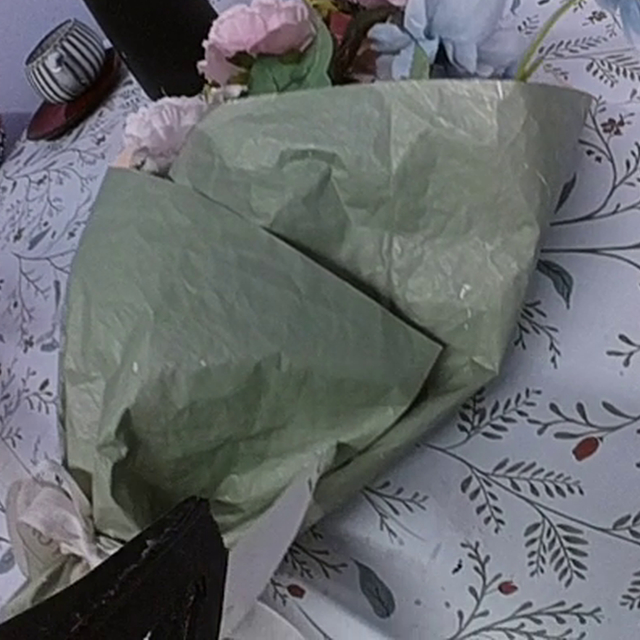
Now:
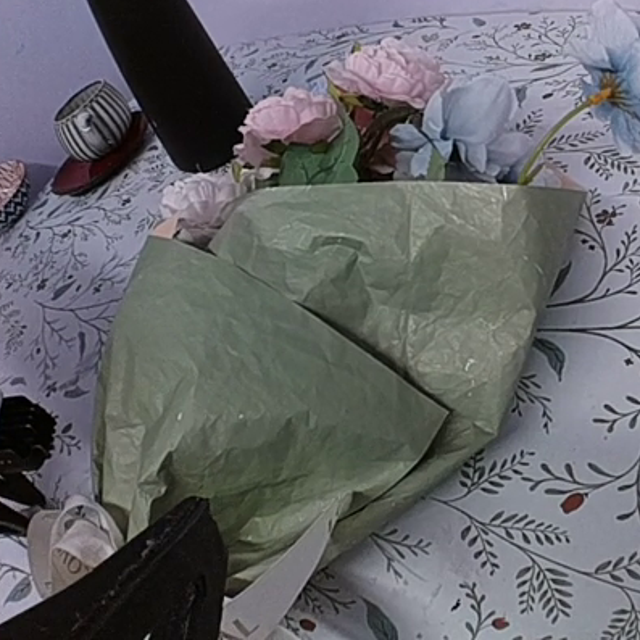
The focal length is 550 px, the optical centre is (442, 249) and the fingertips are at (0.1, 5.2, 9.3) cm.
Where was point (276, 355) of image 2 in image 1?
[240, 289]
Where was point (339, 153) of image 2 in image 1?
[312, 62]
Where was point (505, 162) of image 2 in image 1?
[499, 63]
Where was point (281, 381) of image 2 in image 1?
[247, 319]
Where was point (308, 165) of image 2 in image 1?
[279, 77]
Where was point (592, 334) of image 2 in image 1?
[603, 255]
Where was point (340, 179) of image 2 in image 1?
[312, 87]
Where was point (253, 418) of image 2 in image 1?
[217, 364]
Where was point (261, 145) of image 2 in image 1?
[227, 59]
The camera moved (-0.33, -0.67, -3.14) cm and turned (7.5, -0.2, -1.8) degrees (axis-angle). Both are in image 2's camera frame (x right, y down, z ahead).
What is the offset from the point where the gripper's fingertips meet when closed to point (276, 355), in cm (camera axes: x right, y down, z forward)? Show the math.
Same point in image 1: (240, 289)
Lens distortion: small
Corrected for the turn = (240, 289) rotated by (-7.5, 0.2, 1.8) degrees = (236, 356)
Shift in x = 236 − 276 = -40 px
Pixels from centre = 236 − 442 = -206 px
Depth = (focal length × move right − pixels from centre × move ahead) / shift = (550 × (-0.33) − (-206) × (-3.14)) / (-40) = (-181.5 − 646.84) / (-40) = -828.34 / (-40) = 20.7 cm
Right of the camera ≈ -6.5 cm
Down from the camera ≈ 4.2 cm
From the fingertips = (right, down, depth) − fingertips = (-6.5, 4.2, 20.7) − (0.1, 5.2, 9.3) = (-6.6, -1.0, 11.4) cm
Between the fingers? no
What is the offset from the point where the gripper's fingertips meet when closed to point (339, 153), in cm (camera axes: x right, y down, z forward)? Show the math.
Same point in image 1: (312, 62)
Lens distortion: too large to triangulate
Depth ≈ 28.4 cm
Right of the camera ≈ -5.4 cm
Down from the camera ≈ -5.1 cm
From the fingertips = (right, down, depth) − fingertips = (-5.4, -5.1, 28.4) − (0.1, 5.2, 9.3) = (-5.5, -10.3, 19.1) cm
Between the fingers? no
